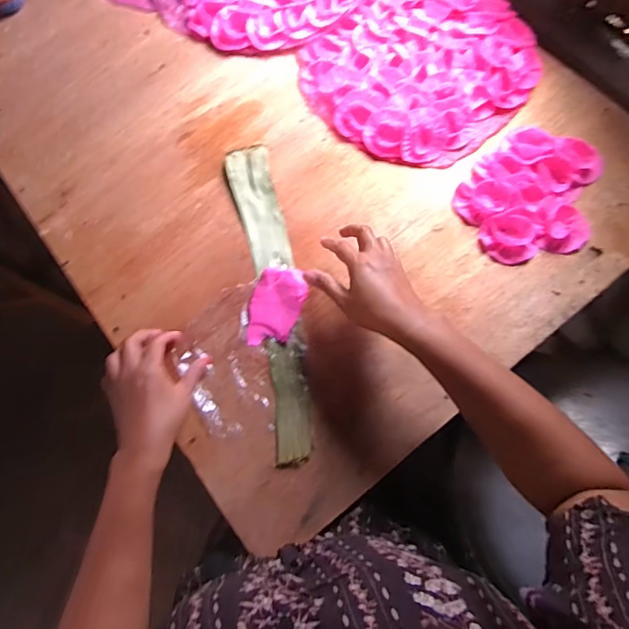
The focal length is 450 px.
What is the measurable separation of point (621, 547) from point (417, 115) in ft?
1.728

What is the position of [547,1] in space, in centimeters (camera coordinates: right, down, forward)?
(39.1, -52.8, 77.5)

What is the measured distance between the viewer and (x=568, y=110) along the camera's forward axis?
651 millimetres

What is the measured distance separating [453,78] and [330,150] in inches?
7.82

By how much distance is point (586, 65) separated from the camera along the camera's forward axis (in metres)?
0.778

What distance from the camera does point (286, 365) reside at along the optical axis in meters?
0.542

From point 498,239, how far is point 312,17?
425 mm

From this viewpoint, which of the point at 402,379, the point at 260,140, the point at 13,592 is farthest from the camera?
the point at 13,592

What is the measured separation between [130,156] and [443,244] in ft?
1.465

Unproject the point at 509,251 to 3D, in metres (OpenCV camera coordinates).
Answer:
(0.243, -0.080, 0.584)

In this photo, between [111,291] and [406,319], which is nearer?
[406,319]

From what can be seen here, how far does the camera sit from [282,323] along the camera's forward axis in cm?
54.7

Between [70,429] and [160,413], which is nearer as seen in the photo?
[160,413]

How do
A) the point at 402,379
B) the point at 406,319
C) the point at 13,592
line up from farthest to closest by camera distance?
the point at 13,592, the point at 402,379, the point at 406,319

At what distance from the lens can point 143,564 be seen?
16.62 inches

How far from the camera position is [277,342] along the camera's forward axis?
546 millimetres

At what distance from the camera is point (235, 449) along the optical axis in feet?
1.673

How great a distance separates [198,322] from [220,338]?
34 millimetres

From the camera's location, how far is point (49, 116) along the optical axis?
630mm

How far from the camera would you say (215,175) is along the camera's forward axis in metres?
0.608

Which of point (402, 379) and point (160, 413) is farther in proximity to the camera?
point (402, 379)

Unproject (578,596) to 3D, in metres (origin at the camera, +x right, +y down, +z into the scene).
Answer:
(0.157, 0.169, 0.289)
